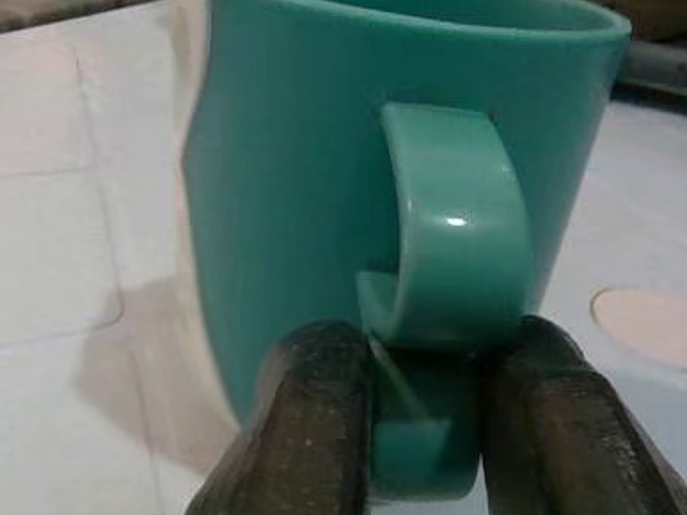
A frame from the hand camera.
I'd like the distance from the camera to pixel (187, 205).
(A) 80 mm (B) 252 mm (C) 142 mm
C
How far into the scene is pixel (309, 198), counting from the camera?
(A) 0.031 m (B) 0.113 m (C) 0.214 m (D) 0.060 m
B
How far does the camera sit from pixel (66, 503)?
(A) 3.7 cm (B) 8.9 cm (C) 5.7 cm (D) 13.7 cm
D
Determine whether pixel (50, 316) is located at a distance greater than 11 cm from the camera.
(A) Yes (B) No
A
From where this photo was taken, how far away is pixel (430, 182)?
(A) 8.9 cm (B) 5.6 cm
A
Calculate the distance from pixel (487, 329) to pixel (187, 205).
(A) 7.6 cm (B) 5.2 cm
A
